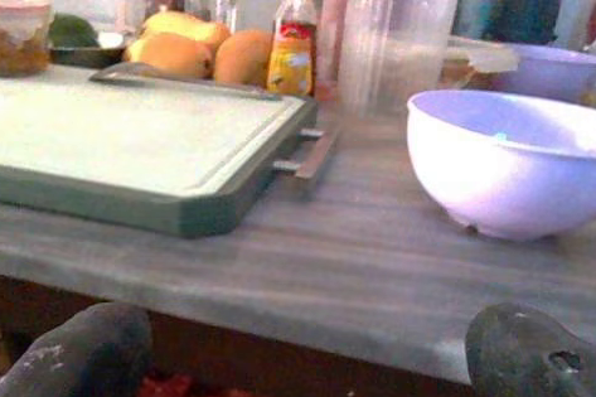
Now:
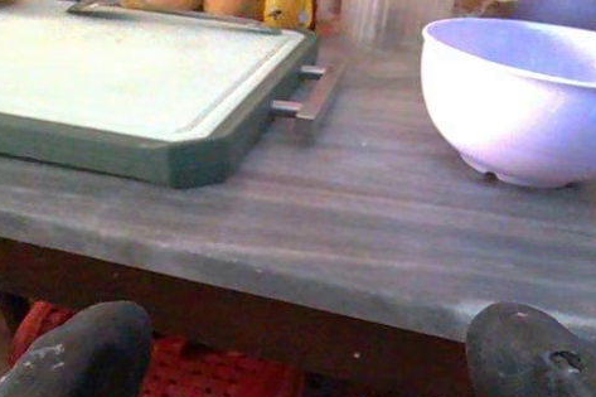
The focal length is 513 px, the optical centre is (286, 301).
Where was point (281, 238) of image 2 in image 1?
[280, 284]
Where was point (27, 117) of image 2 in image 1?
[53, 175]
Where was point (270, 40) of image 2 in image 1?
[272, 106]
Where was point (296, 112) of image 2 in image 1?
[296, 171]
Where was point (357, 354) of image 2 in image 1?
[351, 393]
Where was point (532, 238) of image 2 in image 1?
[509, 285]
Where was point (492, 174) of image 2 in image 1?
[473, 227]
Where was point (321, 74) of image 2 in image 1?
[319, 137]
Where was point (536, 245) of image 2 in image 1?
[513, 291]
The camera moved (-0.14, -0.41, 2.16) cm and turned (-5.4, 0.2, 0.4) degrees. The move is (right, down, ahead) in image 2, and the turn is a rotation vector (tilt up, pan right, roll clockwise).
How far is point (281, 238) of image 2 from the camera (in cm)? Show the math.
In image 1: (280, 284)
Lens distortion: small
With the camera's turn undone = (280, 284) rotated by (5.4, -0.2, -0.4) degrees = (278, 235)
Parallax in x = 278 − 281 = -3 px, too small to triangulate
Depth by eye ≈ 22.3 cm
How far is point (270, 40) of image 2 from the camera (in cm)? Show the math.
In image 1: (272, 106)
Lens distortion: small
With the camera's turn undone = (272, 106) rotated by (5.4, -0.2, -0.4) degrees = (268, 49)
Parallax in y = 49 − 40 = 9 px, too small to triangulate
Depth by eye ≈ 41.3 cm
